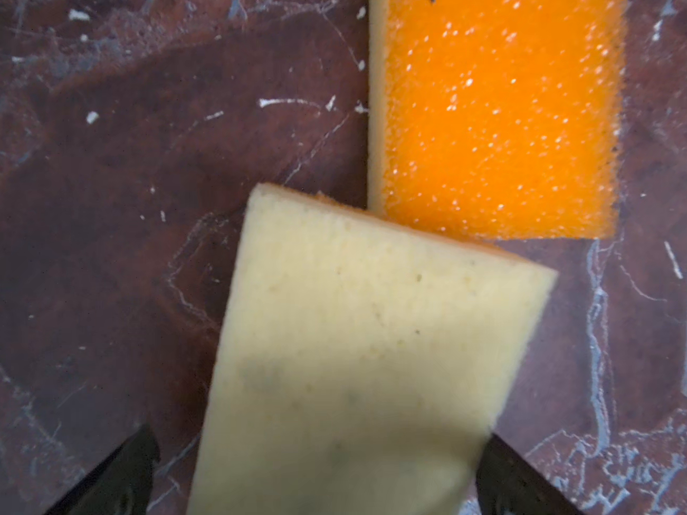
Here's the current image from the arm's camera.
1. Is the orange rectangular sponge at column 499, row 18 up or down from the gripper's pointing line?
Move the gripper up.
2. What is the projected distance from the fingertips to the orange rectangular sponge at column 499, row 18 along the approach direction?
4.9cm.
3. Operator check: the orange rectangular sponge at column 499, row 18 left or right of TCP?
I'd say right.
